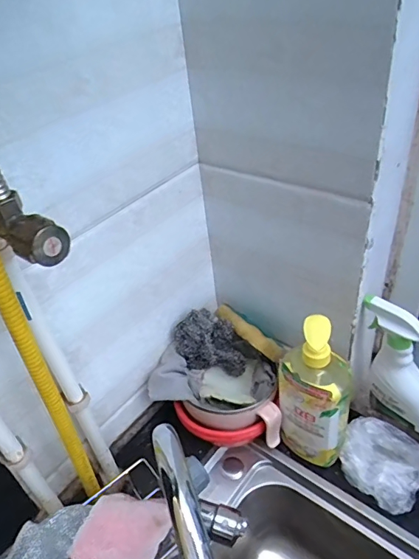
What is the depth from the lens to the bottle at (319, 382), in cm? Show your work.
Edges: (314, 314), (314, 465)
Real size parallel to the image plane ~ 21.1 cm
Size in pixels = 465 - 314 = 151 px
Focal length ~ 440 px
Distance = focal length * real size / size in pixels = 440 * 21.1 / 151 = 61.5 cm
